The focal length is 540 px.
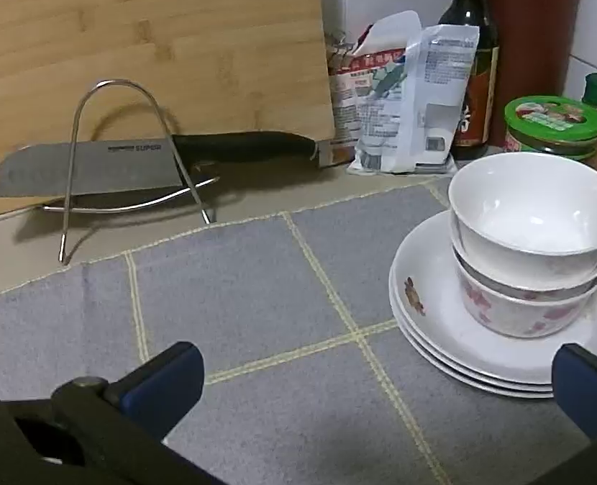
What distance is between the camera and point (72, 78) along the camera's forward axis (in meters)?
0.412

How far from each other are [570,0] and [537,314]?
1.288 feet

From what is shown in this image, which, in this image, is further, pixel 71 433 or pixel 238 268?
pixel 238 268

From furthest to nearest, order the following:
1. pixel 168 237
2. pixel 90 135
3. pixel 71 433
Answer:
pixel 168 237, pixel 90 135, pixel 71 433

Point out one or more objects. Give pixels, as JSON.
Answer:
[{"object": "wire rack", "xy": [126, 170]}]

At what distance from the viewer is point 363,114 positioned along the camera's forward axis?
0.511 meters

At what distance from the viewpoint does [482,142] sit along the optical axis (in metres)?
0.549

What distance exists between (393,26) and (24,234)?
436 mm

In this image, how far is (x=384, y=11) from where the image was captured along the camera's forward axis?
0.553m

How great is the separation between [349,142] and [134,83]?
0.748 ft

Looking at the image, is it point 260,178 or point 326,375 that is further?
point 260,178

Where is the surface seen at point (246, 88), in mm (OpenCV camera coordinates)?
(-49, -137, 464)

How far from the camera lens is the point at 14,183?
0.416m

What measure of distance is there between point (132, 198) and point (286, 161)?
6.76 inches

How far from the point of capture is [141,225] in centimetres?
49.3

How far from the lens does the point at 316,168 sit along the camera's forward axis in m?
0.556

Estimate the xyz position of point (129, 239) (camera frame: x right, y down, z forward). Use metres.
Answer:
(-0.156, -0.001, 0.476)

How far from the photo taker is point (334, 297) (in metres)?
0.403
